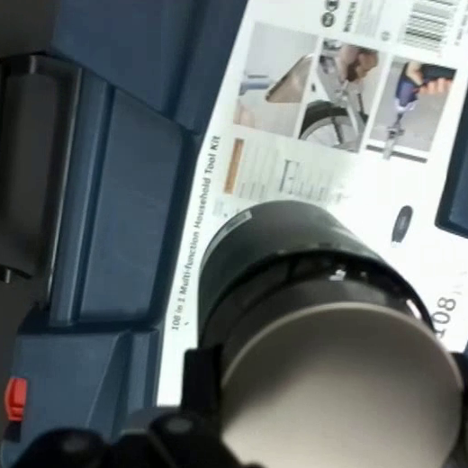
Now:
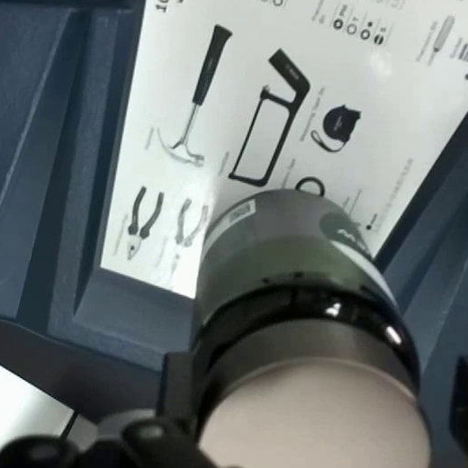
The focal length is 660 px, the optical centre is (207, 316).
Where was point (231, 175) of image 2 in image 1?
hidden
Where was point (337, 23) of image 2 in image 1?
hidden
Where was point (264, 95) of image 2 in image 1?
hidden
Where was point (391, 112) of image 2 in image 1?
hidden
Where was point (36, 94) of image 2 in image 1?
[100, 382]
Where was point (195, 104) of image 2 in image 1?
hidden
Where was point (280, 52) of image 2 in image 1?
hidden
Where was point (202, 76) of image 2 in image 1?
hidden
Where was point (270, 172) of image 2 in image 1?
hidden
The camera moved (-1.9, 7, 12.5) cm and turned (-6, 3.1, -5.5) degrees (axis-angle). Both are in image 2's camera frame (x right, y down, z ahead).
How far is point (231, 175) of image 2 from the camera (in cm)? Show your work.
Same point in image 1: hidden, so can't triangulate
Estimated depth ≈ 24.3 cm
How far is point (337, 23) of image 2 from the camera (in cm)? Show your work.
Same point in image 1: hidden, so can't triangulate
Estimated depth ≈ 21.7 cm
